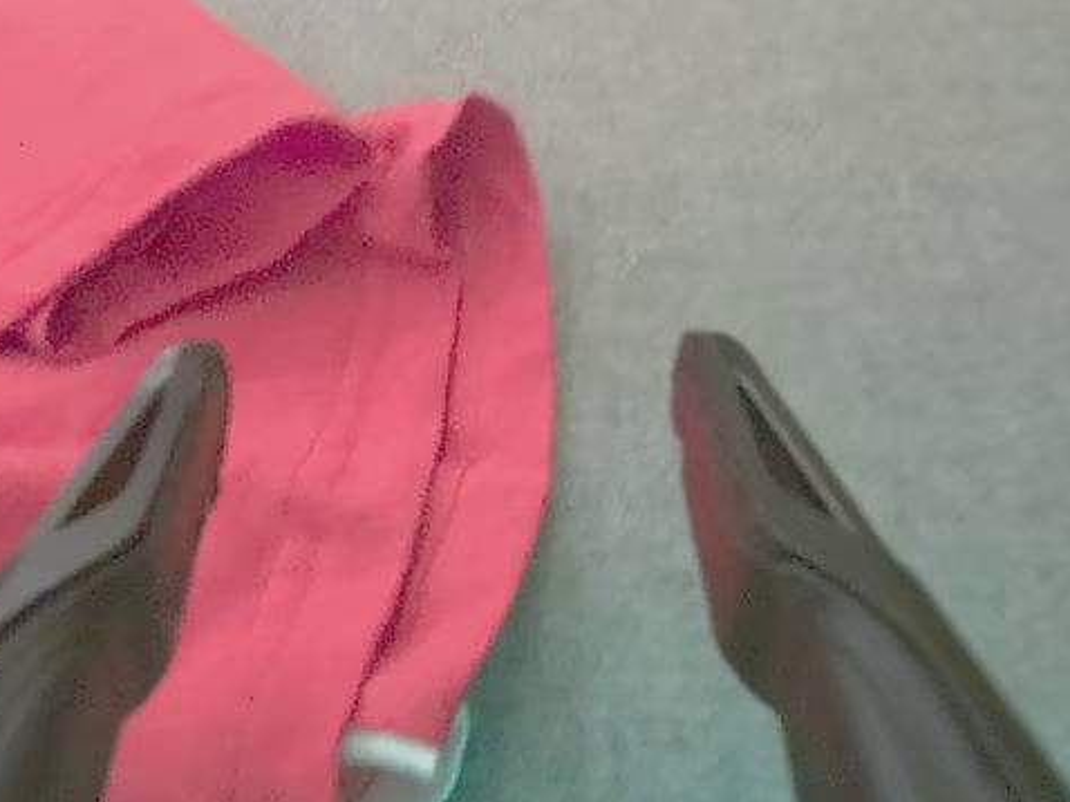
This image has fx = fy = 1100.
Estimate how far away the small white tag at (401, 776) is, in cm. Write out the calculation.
Physical size: about 1.4 cm
Edges: (341, 776), (460, 776)
Size in pixels = 460 - 341 = 119 px
Depth = focal length * physical size / size in pixels = 1100 * 1.4 / 119 = 12.9 cm
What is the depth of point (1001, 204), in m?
0.190
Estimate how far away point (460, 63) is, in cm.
23.9
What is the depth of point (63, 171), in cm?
18.8
